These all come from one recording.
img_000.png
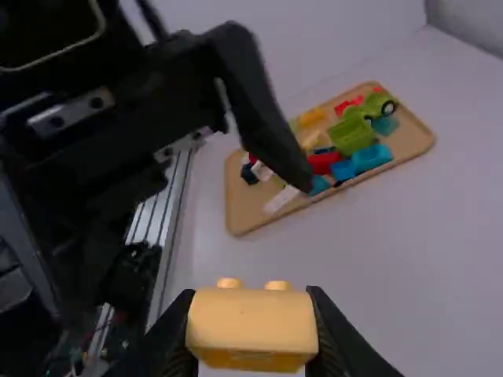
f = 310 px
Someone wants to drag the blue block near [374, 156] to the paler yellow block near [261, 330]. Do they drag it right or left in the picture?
left
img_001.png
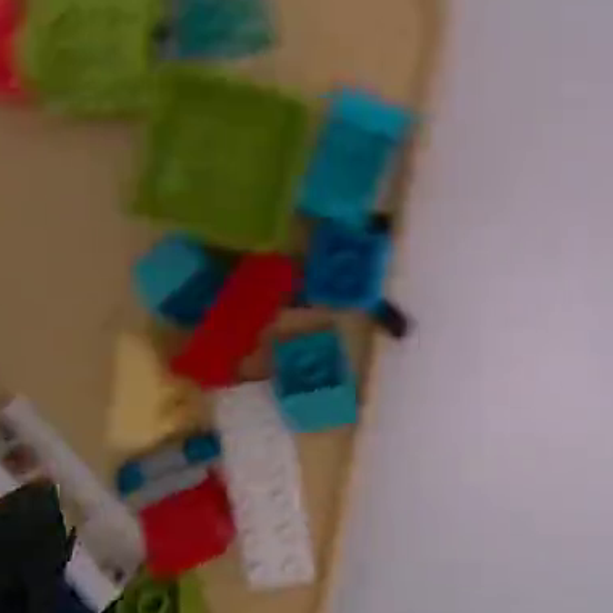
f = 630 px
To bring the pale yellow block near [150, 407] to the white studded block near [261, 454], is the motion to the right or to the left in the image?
right
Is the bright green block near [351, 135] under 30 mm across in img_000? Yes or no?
no
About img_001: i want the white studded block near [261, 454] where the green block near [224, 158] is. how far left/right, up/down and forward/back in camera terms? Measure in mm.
left: 11 mm, then up: 131 mm, then back: 26 mm
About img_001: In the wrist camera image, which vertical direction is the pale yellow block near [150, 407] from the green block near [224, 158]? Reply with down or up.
down
